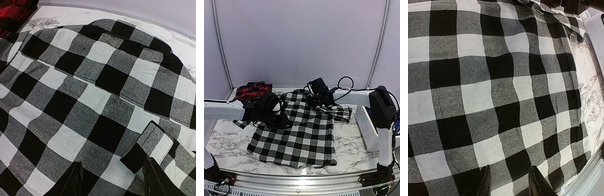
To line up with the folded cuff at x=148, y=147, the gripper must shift right.
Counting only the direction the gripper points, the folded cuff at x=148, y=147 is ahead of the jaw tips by 62 mm.
